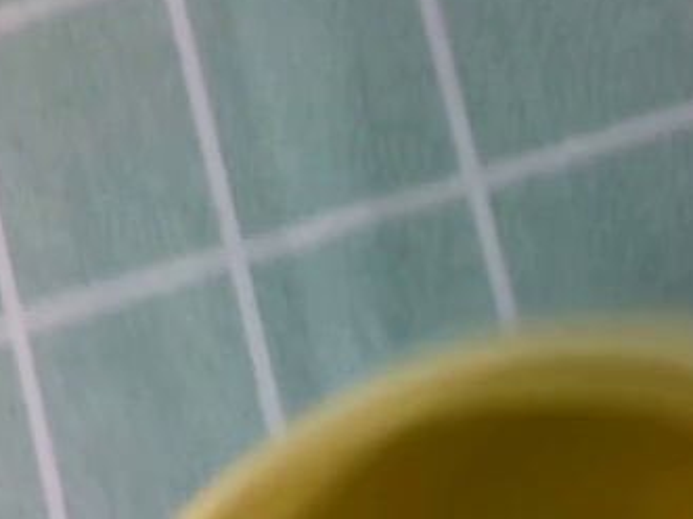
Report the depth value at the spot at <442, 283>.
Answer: 20.4 cm.
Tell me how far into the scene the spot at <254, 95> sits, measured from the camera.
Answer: 21.4 cm.
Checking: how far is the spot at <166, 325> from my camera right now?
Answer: 21.6 cm.
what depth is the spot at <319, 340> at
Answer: 20.9 cm.
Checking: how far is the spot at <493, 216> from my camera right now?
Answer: 20.2 cm.
